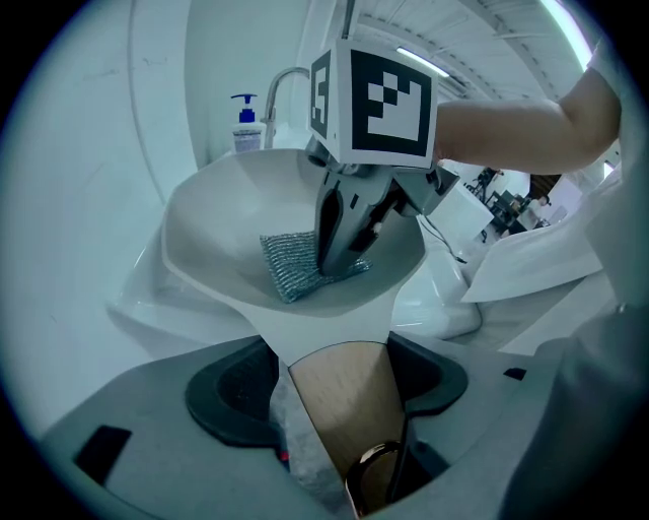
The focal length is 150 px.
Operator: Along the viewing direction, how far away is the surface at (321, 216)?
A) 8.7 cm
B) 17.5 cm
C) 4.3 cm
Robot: B) 17.5 cm
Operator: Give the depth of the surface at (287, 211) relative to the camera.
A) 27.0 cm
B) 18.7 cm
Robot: A) 27.0 cm
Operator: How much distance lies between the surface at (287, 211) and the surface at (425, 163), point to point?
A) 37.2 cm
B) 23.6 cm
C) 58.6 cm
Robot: B) 23.6 cm
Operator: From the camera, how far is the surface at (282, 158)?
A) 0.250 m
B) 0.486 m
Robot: A) 0.250 m
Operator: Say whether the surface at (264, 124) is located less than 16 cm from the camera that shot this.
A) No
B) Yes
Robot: A) No
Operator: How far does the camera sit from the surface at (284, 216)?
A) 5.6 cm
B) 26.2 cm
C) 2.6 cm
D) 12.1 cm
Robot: B) 26.2 cm
